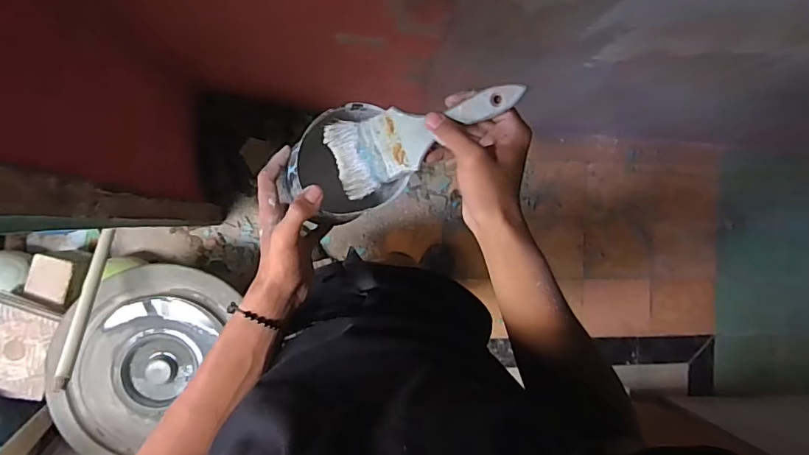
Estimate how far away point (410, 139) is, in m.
0.458
